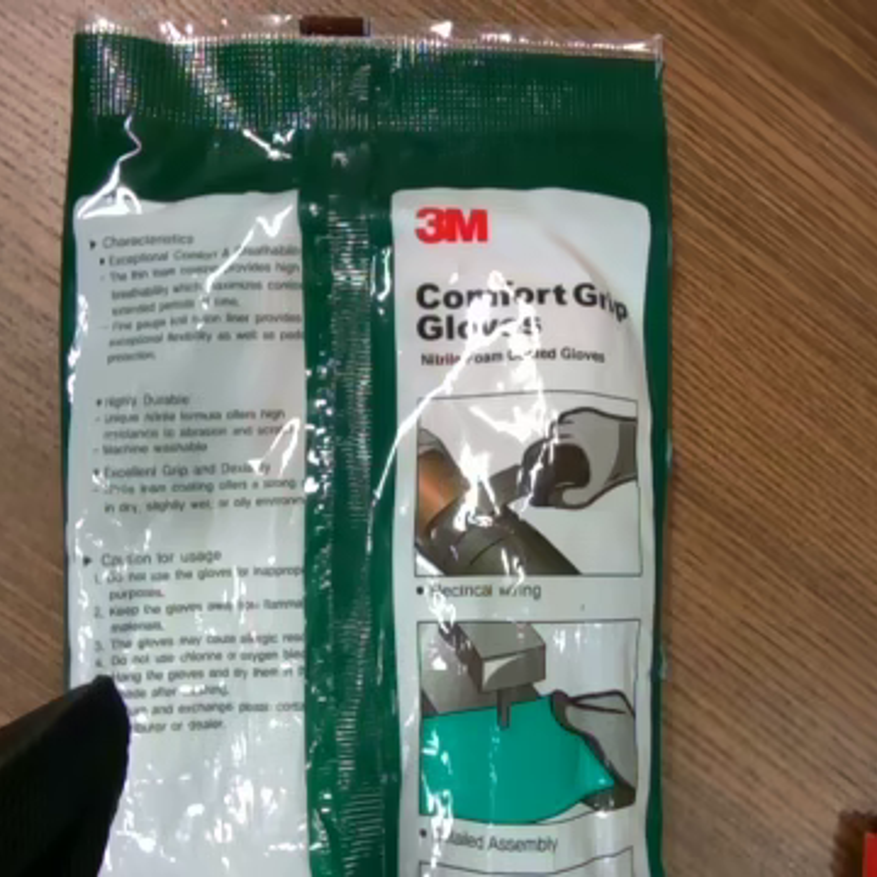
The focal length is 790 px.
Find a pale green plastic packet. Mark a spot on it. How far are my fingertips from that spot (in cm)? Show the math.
Where the fingertips would meet: at (507, 727), depth ≈ 9.5 cm
Pale green plastic packet: at (366, 247), depth ≈ 17.6 cm
Ahead = object depth − fingertip depth = 17.6 − 9.5 = 8.1 cm
Right of the fingertips ≈ -3.1 cm
Down from the fingertips ≈ -7.7 cm
Distance = √(ahead² + right² + down²) = √(8.1² + (-3.1)² + (-7.7)²) = 11.6 cm
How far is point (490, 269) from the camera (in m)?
0.176
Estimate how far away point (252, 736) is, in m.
0.167
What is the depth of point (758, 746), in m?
0.195
